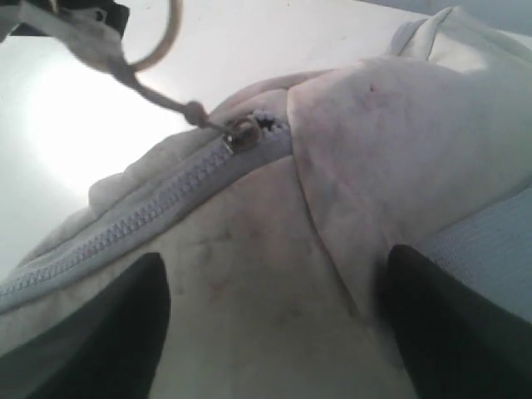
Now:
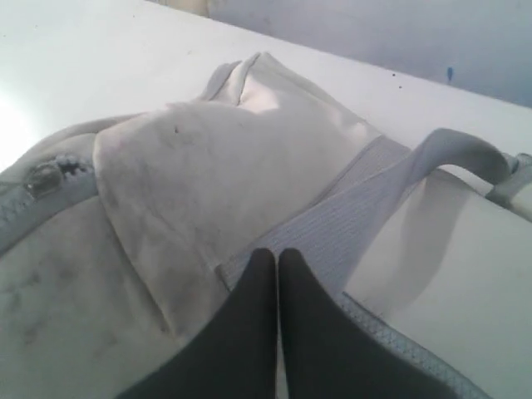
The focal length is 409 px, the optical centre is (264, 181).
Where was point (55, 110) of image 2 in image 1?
[222, 95]
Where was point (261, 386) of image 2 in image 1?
on the gripper
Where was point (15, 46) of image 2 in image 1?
[189, 38]
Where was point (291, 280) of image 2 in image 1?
on the gripper
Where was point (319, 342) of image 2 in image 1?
on the gripper
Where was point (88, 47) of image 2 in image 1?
[252, 37]
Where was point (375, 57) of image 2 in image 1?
out of view
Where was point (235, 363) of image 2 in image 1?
on the gripper
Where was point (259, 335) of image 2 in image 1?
on the gripper
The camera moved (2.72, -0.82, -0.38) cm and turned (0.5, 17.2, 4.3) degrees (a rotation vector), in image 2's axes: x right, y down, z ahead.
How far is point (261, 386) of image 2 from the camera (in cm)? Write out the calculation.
Match in image 1: it moves with the camera, so can't triangulate
Estimated depth ≈ 5.8 cm
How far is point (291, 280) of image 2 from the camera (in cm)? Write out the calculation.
Match in image 1: it moves with the camera, so can't triangulate
Estimated depth ≈ 9.7 cm
